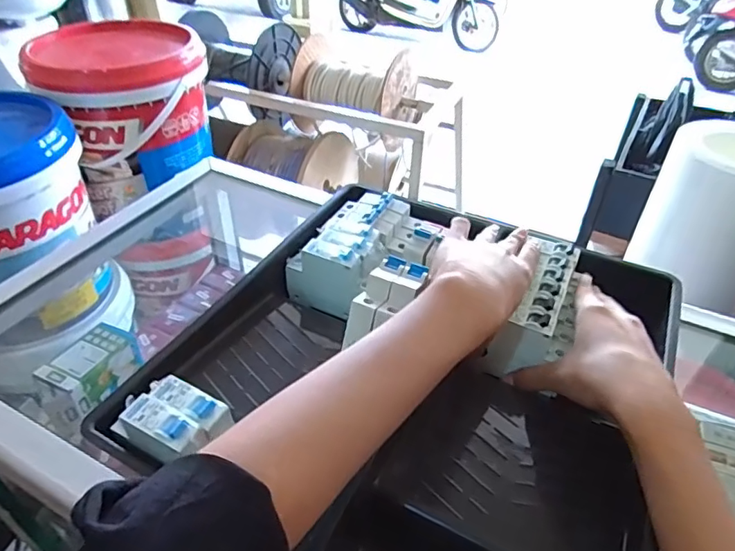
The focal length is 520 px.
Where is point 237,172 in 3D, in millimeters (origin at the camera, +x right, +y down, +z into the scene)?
(-176, -140, 706)

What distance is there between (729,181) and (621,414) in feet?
2.742

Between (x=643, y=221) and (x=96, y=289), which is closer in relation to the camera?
(x=96, y=289)

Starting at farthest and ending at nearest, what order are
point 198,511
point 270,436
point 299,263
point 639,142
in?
1. point 639,142
2. point 299,263
3. point 270,436
4. point 198,511

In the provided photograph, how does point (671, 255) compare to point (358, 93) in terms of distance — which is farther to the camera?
point (358, 93)

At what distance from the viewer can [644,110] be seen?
1913 mm

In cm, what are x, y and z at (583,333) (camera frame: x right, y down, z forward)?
(13.8, 3.7, 33.3)

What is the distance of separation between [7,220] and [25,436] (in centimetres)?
41.3

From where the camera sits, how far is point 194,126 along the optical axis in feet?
3.516

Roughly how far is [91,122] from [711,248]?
1.154 metres

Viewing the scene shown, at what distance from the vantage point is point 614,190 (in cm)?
148.1

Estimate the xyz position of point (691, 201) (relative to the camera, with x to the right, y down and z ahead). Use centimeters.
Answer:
(59.2, -13.6, 95.3)

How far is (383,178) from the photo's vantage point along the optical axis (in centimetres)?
210.6

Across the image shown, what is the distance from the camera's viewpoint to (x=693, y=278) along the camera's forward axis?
1001mm

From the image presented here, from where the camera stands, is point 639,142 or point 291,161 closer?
point 291,161

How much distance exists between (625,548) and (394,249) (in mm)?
271

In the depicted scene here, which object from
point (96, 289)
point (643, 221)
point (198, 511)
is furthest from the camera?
point (643, 221)

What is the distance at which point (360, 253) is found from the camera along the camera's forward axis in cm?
41.8

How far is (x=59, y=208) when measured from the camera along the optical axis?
81.5 cm

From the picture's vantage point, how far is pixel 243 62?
1586 mm

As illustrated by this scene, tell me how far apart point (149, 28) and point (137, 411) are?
100.7 cm

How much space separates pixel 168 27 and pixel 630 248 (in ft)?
3.448

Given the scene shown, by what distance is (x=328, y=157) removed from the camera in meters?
1.417
